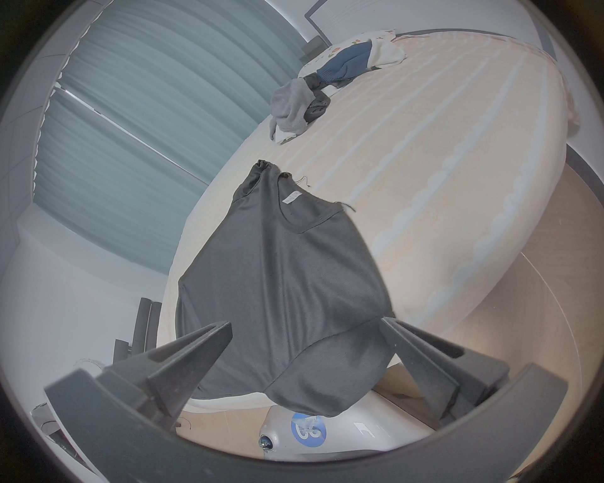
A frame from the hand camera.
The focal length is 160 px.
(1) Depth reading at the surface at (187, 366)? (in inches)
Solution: Around 1.9in
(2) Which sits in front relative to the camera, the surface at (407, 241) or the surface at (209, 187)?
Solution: The surface at (407, 241)
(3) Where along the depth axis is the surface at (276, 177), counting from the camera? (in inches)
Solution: Around 12.8in
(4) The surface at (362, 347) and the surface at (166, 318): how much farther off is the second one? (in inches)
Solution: Around 19.0in
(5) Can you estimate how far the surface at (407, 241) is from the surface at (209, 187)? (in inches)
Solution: Around 57.2in
